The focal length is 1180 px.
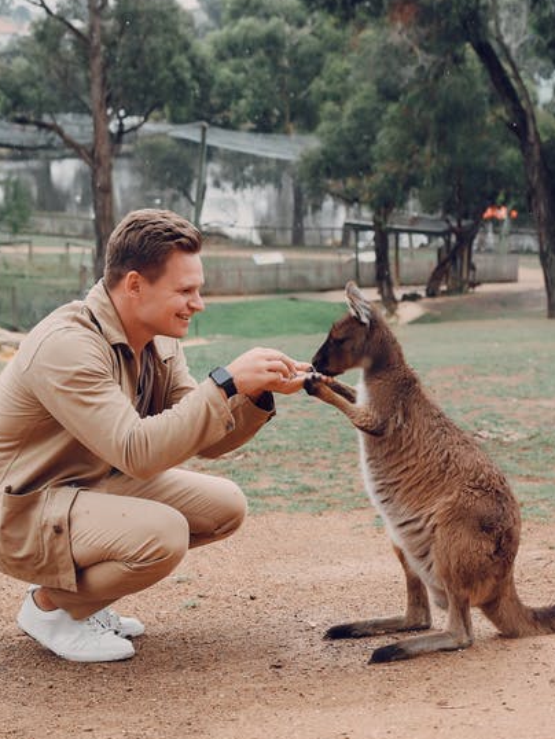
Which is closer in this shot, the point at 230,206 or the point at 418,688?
the point at 418,688

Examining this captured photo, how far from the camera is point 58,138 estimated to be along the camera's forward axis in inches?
1099

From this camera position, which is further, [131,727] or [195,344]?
[195,344]

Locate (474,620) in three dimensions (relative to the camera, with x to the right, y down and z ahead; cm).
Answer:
(72, 91, 428)

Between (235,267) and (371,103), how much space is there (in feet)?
22.8

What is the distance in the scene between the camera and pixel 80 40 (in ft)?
85.4

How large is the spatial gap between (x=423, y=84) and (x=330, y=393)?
56.3 feet

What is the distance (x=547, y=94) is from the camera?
189 feet

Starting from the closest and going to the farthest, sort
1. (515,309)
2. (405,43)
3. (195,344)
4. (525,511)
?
(525,511) → (195,344) → (405,43) → (515,309)

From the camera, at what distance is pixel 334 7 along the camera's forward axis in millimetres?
20385

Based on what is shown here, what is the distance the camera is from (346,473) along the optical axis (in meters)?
7.52

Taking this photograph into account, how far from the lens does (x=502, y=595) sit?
3.85 metres

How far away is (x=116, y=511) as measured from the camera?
358 centimetres

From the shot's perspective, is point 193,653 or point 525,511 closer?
point 193,653

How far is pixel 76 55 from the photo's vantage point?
87.5ft

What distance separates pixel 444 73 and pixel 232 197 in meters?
21.2

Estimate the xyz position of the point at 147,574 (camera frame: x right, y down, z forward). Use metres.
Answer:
(-0.40, 0.63, 3.62)

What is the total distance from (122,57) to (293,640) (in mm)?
23456

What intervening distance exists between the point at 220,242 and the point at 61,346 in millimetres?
33230

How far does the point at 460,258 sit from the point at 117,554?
94.0 feet

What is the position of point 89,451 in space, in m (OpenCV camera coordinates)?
(-0.59, 0.26, 3.73)

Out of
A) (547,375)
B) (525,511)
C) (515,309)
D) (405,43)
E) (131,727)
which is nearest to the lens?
(131,727)

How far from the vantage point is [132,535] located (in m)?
3.55
